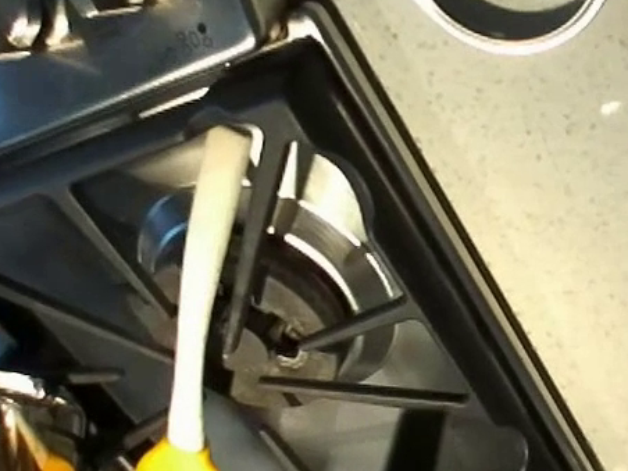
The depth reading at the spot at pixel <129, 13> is 467 millimetres.
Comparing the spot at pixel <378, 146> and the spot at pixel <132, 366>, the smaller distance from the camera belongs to the spot at pixel <378, 146>.
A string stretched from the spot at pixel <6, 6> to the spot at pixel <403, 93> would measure 170 millimetres.
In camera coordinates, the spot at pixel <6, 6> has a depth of 480 millimetres.
